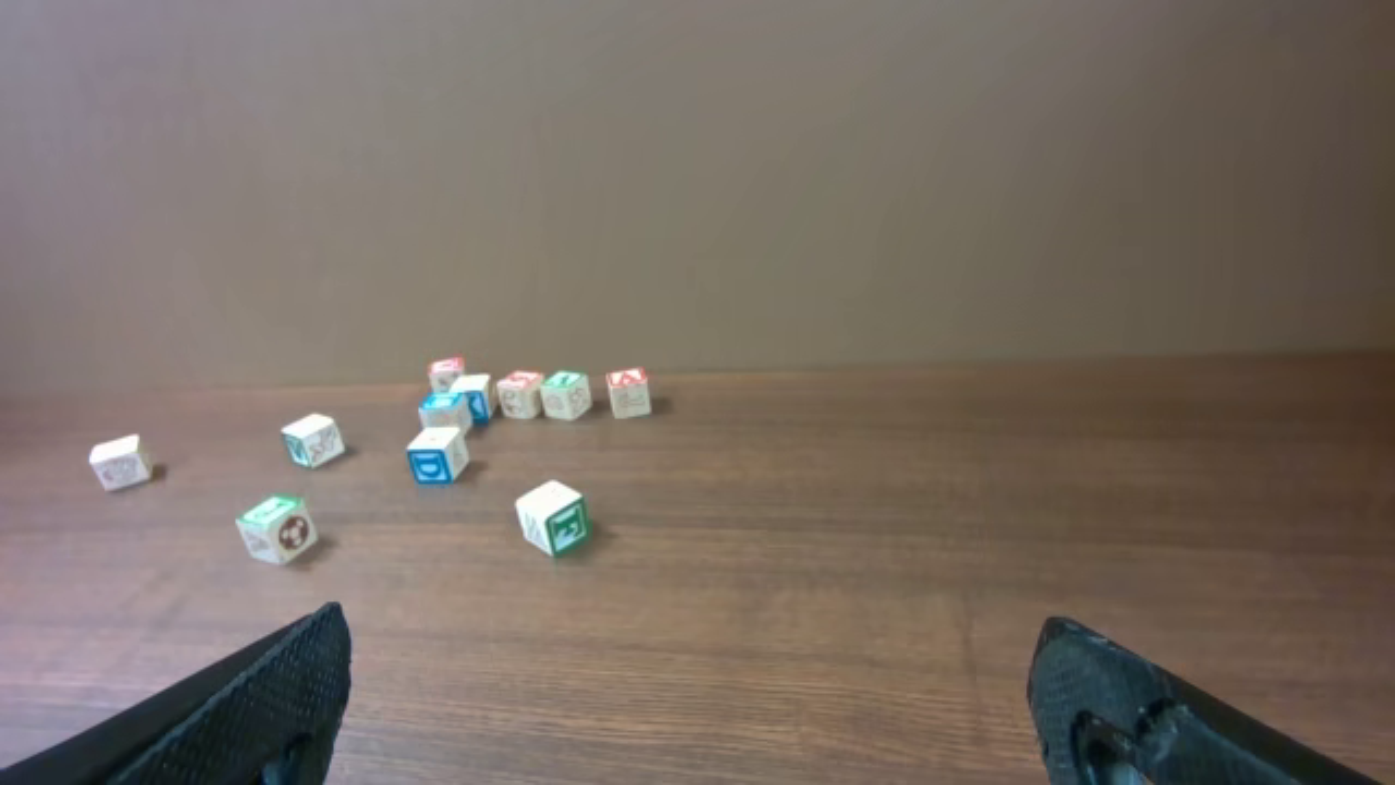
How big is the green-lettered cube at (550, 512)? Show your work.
True size: about 4.2 cm
Edge pixels: (538, 486), (569, 549)
Apparent size = sqrt((569 - 538)^2 + (549 - 486)^2) = 70 px
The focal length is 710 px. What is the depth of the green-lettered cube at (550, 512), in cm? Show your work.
Depth = focal length * true size / apparent size = 710 * 4.2 / 70 = 42.6 cm
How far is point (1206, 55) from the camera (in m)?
0.485
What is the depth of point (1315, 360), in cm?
54.1
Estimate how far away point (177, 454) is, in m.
0.598
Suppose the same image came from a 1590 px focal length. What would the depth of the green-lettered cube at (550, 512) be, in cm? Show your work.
Depth = focal length * true size / apparent size = 1590 * 4.2 / 70 = 95.4 cm
